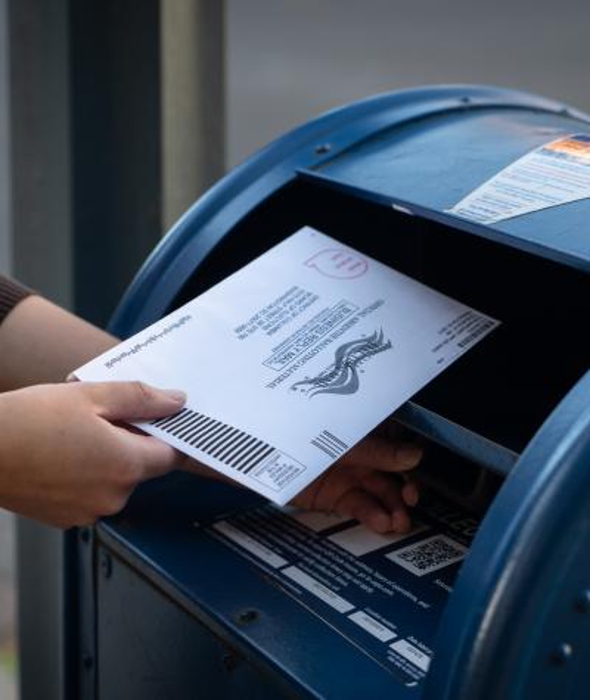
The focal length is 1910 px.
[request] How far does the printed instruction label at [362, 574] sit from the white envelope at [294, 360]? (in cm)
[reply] Around 12.6cm
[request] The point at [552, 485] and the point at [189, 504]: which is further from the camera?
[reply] The point at [189, 504]
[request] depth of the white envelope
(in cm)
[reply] Around 104.8cm
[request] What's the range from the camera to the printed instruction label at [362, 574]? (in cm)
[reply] Around 106.3cm
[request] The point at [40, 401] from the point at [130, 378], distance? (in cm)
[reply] Around 5.1cm
